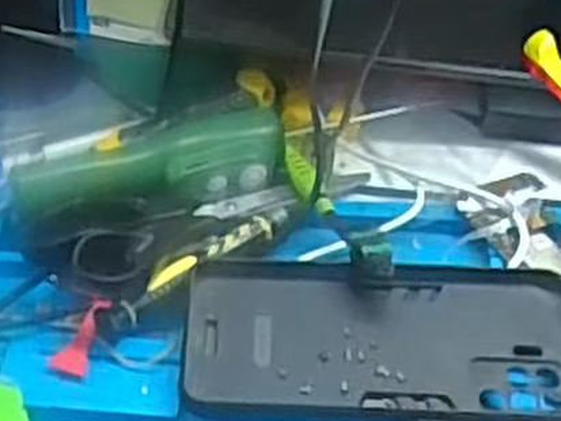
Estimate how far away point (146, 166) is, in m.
0.48
